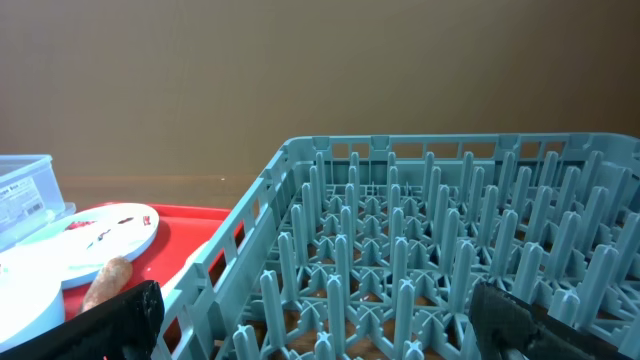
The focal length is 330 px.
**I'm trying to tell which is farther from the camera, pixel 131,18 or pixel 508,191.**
It's pixel 131,18.

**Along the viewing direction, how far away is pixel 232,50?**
Roughly 57.5 centimeters from the viewpoint.

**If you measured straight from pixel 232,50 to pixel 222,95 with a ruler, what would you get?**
About 8.4 centimeters, straight-line.

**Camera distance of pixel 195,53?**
Close to 58.6 centimeters.

